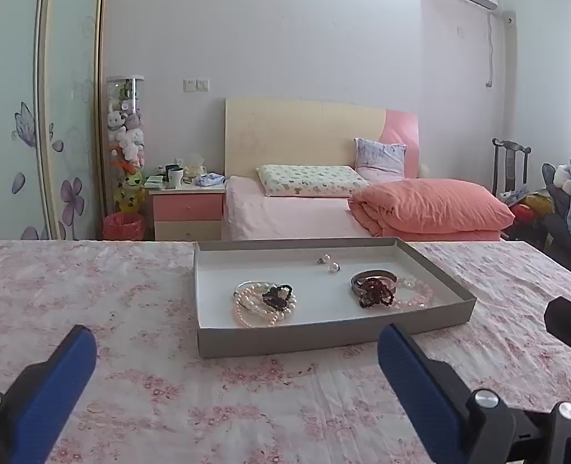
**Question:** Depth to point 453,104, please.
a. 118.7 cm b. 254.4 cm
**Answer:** b

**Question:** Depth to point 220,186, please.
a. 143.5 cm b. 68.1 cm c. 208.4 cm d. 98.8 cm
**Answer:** c

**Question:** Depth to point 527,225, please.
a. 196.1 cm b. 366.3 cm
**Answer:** a

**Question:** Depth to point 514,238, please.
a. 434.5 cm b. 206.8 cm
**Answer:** b

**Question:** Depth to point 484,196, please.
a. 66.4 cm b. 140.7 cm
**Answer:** b

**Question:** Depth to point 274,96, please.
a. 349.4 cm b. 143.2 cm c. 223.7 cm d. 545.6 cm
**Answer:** c

